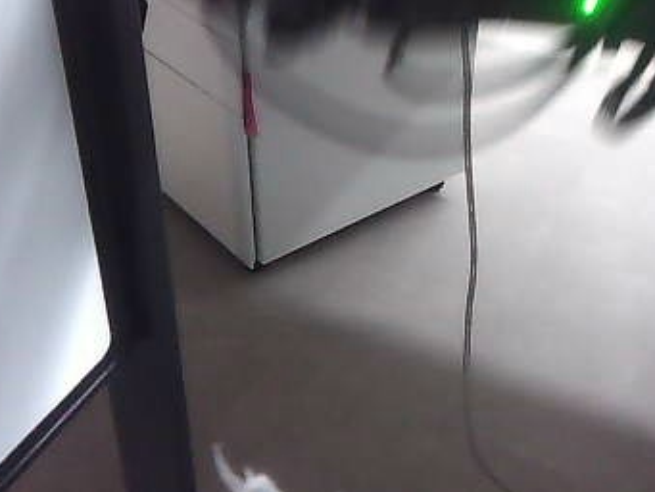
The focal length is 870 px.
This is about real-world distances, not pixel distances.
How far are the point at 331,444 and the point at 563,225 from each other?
69.4 centimetres

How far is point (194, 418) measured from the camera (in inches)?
52.11

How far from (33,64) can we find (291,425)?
99.9 cm

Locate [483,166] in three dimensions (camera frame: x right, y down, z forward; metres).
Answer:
(0.339, -0.173, 1.874)

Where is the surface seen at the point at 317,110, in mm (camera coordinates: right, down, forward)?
(-17, -231, 1477)

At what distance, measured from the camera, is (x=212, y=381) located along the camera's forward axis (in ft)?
4.531

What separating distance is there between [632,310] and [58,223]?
4.141 feet

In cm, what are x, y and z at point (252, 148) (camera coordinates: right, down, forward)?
(-12.2, -15.8, 142.3)

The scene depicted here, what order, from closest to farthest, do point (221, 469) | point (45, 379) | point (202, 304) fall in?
point (45, 379)
point (221, 469)
point (202, 304)

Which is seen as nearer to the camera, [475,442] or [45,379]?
[45,379]

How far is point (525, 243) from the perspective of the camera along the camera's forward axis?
165.0 cm

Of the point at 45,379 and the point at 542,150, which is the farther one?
the point at 542,150

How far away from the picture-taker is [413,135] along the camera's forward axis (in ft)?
5.546

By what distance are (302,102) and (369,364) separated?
44.3cm

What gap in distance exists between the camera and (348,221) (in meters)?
1.682

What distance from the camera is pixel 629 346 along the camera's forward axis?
1417 mm

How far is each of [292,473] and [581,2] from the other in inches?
38.95

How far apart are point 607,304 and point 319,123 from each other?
590 mm

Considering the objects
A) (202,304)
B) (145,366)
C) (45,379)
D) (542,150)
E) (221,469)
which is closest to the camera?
(45,379)

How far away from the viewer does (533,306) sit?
1.500m

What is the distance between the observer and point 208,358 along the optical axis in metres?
1.420

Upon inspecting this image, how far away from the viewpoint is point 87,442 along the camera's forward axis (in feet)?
4.270

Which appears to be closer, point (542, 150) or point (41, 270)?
point (41, 270)
